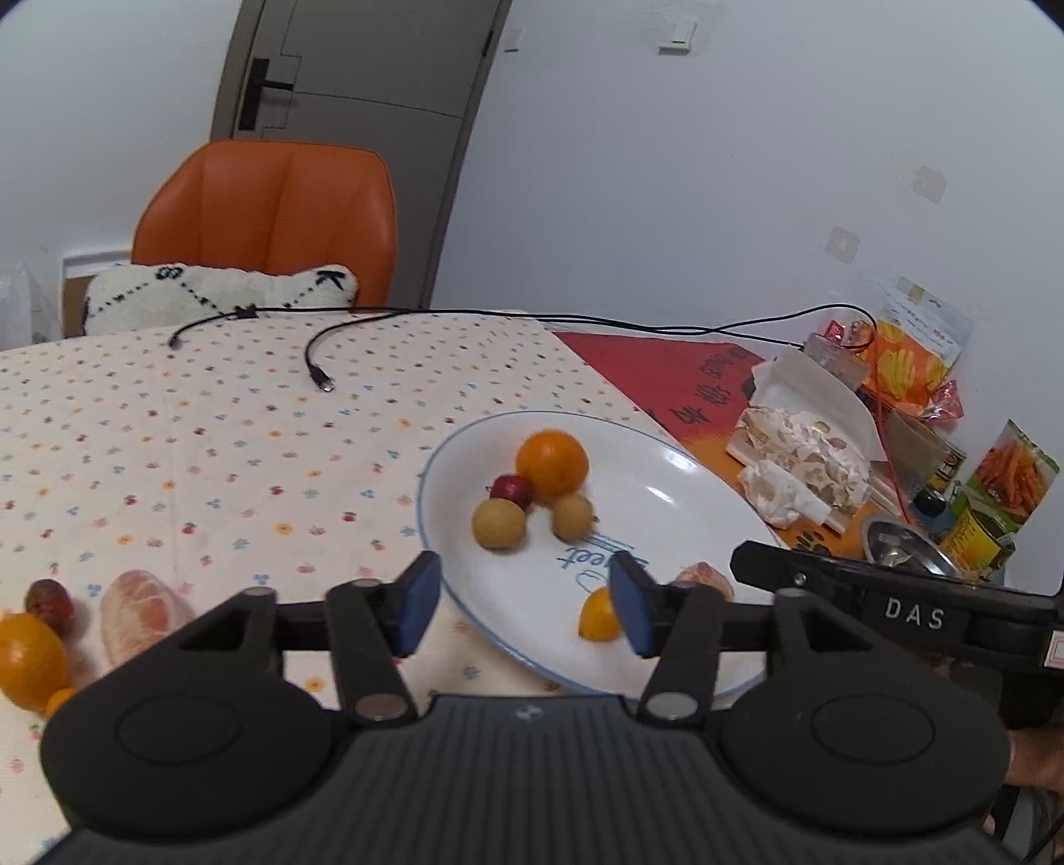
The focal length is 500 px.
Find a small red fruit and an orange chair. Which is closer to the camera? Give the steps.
Small red fruit: at (511, 490), depth ≈ 25.9 cm
Orange chair: at (273, 213), depth ≈ 70.0 cm
Depths: 25.9 < 70.0
Closer to the camera: small red fruit
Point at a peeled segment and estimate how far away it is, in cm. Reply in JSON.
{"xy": [143, 609], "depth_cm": 14.2}
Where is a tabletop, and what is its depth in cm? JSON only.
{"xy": [200, 433], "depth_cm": 26.3}
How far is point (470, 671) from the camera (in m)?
0.194
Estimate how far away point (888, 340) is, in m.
0.586
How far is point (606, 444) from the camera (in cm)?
32.2
